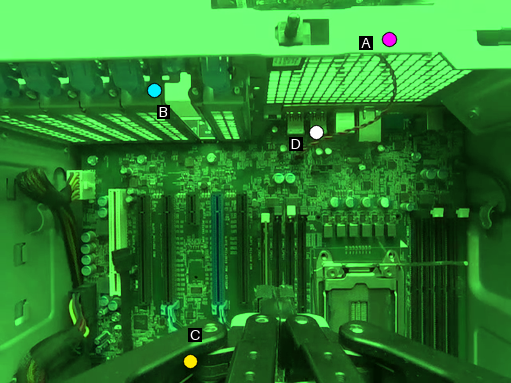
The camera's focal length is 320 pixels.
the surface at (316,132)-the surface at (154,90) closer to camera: The surface at (154,90)
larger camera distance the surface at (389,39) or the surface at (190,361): The surface at (389,39)
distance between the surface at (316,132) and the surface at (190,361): 0.20 m
